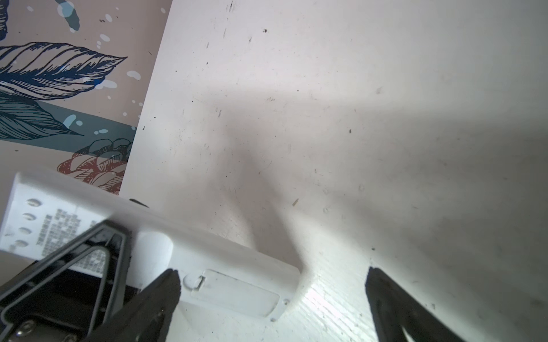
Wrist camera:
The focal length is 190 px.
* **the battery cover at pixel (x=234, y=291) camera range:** 0.129 meters
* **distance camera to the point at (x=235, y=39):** 0.261 meters
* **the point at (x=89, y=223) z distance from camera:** 0.103 meters
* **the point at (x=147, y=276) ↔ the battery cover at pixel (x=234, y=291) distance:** 0.056 meters
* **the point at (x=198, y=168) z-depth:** 0.269 meters
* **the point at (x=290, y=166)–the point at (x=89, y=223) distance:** 0.142 meters
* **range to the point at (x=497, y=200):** 0.103 meters
